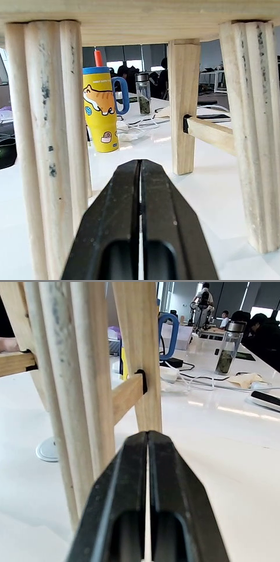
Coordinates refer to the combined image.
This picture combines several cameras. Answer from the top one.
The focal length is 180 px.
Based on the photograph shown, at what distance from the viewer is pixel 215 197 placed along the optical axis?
26.2 centimetres

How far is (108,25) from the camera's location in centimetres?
11.6

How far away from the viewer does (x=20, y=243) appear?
0.212m

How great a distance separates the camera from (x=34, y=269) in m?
0.113

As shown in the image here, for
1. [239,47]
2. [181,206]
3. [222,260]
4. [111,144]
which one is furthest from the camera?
[111,144]

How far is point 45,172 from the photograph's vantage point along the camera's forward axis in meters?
0.101

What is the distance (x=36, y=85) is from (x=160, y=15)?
3.05 inches

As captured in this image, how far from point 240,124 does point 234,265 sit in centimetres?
13.6

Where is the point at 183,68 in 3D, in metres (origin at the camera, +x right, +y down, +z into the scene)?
(0.053, -0.087, 0.223)

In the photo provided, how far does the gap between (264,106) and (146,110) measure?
0.719 metres

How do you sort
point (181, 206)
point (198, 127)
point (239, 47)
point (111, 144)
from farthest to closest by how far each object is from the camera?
point (111, 144), point (198, 127), point (239, 47), point (181, 206)

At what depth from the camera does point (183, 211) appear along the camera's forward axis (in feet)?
0.203

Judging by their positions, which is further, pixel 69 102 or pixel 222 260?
pixel 222 260

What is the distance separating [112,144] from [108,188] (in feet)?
1.327

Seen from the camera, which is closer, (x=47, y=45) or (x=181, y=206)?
(x=181, y=206)

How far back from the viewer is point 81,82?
0.103 metres

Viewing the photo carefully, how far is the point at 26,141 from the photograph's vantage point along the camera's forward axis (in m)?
0.100

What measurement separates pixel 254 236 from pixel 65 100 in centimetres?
21.2

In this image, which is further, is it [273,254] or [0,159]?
[0,159]

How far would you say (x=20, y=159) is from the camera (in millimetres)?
102

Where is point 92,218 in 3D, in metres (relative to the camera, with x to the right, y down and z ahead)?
(-0.017, 0.027, 0.060)

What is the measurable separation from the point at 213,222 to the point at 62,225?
18.6 centimetres

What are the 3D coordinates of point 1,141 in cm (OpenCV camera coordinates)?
(-50.7, 0.4, 64.7)
